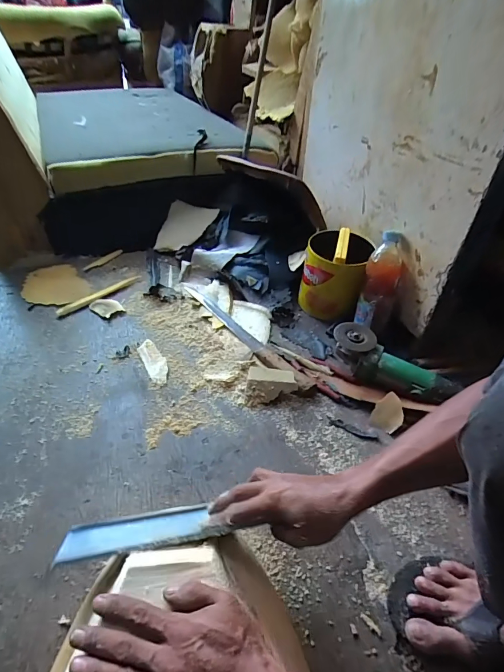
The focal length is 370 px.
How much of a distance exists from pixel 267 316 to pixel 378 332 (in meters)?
0.246

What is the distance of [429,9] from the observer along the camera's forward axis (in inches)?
25.38

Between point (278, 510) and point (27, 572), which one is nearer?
point (278, 510)

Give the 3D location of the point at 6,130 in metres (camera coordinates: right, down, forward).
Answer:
(-0.591, -0.492, 0.881)

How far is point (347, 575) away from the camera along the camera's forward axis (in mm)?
502

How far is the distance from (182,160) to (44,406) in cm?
78.1

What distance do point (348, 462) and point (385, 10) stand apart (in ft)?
2.803

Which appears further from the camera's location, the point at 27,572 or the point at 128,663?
the point at 27,572

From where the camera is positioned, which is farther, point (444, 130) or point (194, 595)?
point (444, 130)

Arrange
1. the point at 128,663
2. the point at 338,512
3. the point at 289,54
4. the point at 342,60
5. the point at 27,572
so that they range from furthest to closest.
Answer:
the point at 289,54 → the point at 342,60 → the point at 27,572 → the point at 338,512 → the point at 128,663

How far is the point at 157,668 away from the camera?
295 mm

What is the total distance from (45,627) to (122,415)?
0.322 m

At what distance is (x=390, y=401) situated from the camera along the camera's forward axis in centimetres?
69.3

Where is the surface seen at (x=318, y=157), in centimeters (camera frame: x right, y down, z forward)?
(16.5, -45.3, 98.7)

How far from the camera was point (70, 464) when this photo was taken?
1.930 ft

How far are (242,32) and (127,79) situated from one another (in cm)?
77.1

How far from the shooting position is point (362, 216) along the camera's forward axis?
889 millimetres

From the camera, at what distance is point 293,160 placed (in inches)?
49.82

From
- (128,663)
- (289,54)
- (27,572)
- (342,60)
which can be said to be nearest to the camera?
(128,663)

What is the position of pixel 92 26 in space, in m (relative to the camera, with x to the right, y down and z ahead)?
(-0.713, -1.369, 1.675)

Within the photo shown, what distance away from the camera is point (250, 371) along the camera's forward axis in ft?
2.351

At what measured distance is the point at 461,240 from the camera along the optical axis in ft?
2.131

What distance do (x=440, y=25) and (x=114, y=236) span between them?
889 millimetres
